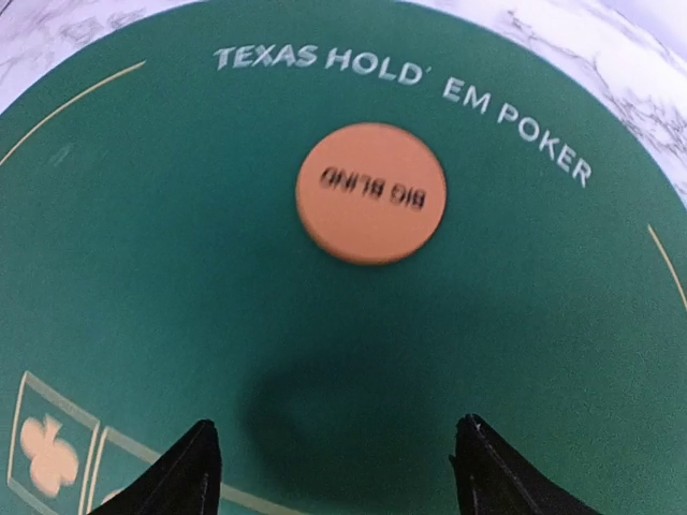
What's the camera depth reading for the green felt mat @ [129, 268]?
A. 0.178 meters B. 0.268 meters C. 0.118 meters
C
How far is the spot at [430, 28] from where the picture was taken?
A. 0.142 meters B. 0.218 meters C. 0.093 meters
A
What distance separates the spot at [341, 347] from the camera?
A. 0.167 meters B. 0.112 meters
B
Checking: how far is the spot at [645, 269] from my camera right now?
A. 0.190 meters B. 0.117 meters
B
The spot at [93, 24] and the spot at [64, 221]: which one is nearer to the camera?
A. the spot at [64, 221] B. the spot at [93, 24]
A
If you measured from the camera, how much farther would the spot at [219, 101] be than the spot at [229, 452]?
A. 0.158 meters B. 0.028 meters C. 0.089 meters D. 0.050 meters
B
